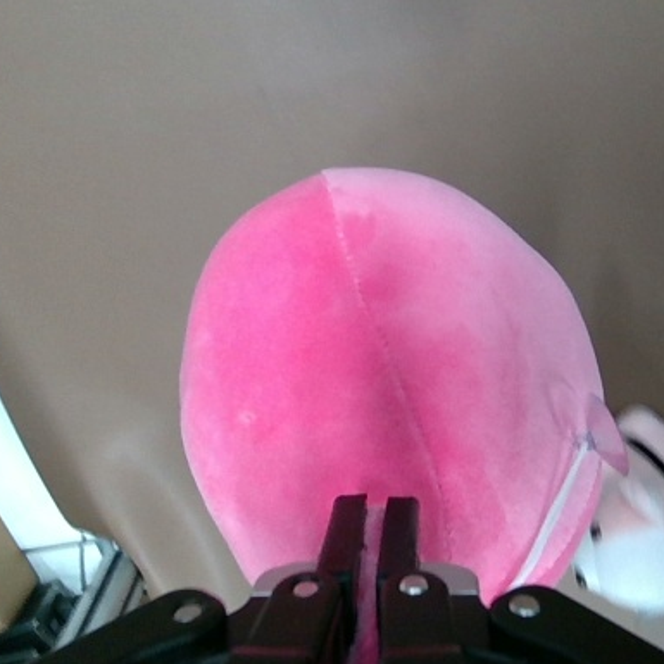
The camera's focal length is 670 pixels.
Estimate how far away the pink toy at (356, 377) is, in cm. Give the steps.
Actual size ≈ 12.2 cm
Edge pixels: (183, 361), (602, 401)
Size in the image = √((602 - 183)² + (401 - 361)²) = 421 px
Depth = focal length × actual size / size in the image = 670 × 12.2 / 421 = 19.4 cm
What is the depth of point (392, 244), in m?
0.195
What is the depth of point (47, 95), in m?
0.495
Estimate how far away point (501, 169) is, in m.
0.534
